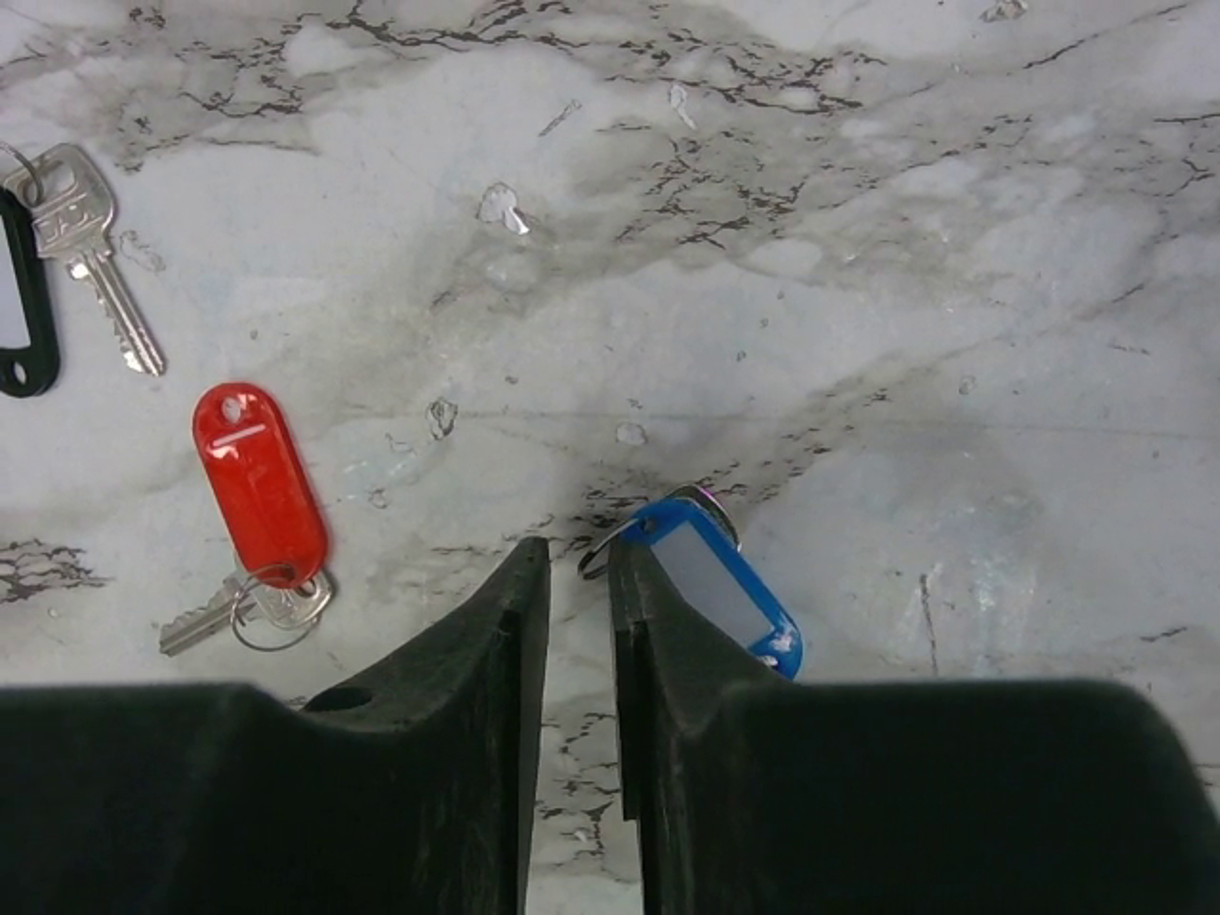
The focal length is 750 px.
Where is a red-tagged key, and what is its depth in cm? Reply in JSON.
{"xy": [260, 485], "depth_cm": 17.1}
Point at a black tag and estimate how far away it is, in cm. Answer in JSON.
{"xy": [27, 325], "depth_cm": 17.1}
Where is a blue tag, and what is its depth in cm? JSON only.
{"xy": [700, 561], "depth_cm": 15.6}
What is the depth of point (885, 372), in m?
0.146
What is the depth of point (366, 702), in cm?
7.1
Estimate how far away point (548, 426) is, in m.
0.160
